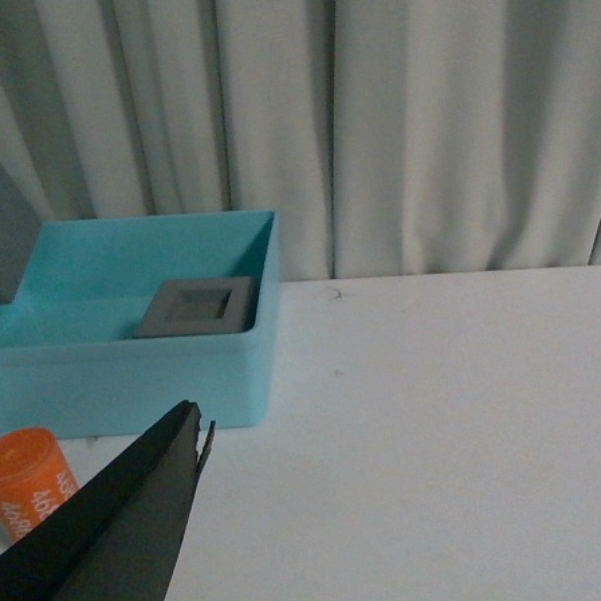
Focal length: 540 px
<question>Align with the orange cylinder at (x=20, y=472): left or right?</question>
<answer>left</answer>
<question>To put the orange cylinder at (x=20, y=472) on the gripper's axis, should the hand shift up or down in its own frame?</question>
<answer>down</answer>
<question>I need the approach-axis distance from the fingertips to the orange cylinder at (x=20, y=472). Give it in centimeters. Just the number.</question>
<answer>14.0</answer>
